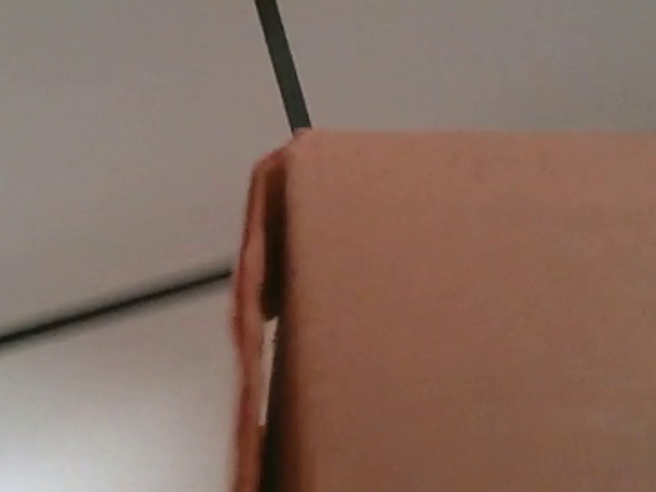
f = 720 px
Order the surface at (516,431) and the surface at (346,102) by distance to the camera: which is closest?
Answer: It looks like the surface at (516,431) is nearer.
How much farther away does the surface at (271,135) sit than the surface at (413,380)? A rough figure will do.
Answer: 10cm farther.
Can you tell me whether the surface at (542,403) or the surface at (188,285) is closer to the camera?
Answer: The surface at (542,403), I think.
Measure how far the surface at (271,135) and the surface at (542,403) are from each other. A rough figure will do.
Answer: Around 11cm, point to point.
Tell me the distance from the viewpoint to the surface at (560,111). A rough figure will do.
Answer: I'd say 14cm.
